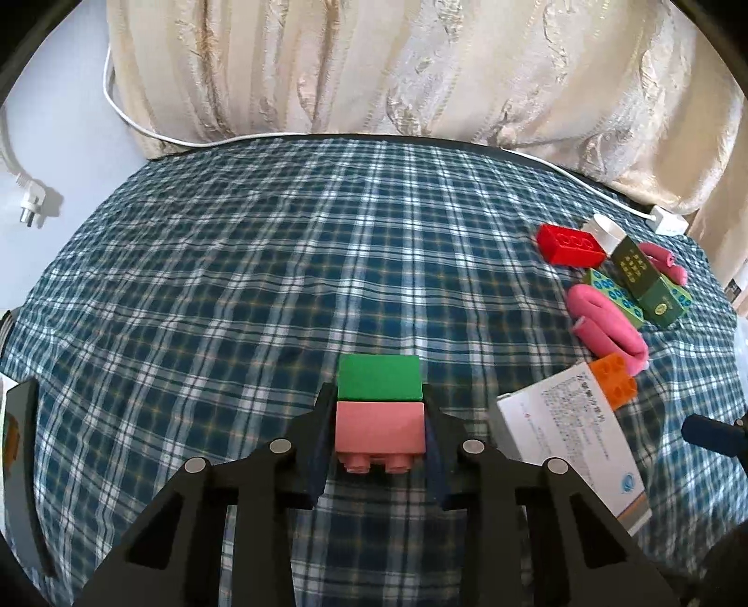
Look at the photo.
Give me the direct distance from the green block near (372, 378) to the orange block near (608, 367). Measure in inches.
Approx. 5.4 inches.
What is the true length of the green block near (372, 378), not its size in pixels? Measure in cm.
Approx. 3.2 centimetres.
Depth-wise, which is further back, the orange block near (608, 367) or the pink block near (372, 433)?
The orange block.
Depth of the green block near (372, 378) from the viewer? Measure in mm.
Approx. 108 millimetres.
